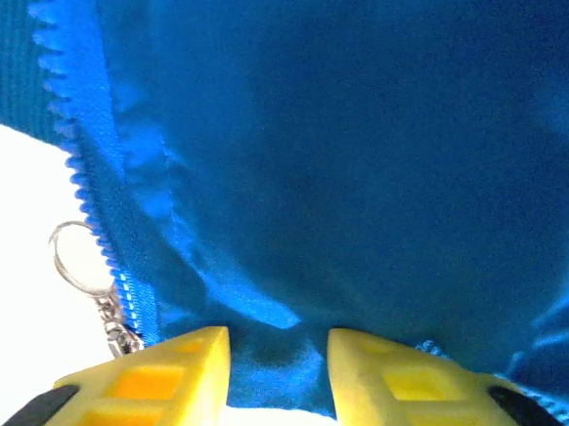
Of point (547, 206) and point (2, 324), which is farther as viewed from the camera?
point (2, 324)

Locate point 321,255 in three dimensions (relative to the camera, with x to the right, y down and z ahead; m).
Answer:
(0.008, 0.009, 0.080)

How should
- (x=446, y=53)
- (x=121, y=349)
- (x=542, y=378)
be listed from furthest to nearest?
(x=121, y=349), (x=542, y=378), (x=446, y=53)

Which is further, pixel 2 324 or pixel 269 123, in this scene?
pixel 2 324

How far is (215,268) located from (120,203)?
0.080 ft

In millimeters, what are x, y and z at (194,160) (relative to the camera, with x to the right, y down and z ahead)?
(-18, -10, 75)

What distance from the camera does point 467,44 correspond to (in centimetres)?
5.9

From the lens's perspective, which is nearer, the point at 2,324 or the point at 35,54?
the point at 35,54

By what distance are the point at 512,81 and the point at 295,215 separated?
0.143 feet

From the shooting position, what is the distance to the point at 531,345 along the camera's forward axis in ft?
0.257

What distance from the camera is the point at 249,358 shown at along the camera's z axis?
9.7cm

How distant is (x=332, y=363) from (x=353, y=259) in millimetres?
26

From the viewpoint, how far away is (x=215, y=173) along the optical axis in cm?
7.5

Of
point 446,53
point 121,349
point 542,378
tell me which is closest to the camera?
point 446,53

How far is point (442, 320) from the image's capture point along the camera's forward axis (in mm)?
82

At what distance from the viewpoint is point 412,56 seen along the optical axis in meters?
0.062

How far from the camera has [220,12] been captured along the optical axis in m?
0.060

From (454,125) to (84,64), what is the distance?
2.63 inches

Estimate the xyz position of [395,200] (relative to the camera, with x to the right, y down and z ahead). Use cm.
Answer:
(2.1, -0.2, 7.3)

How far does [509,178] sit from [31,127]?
0.096 m

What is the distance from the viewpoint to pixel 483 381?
67mm

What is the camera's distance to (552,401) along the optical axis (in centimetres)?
8.3
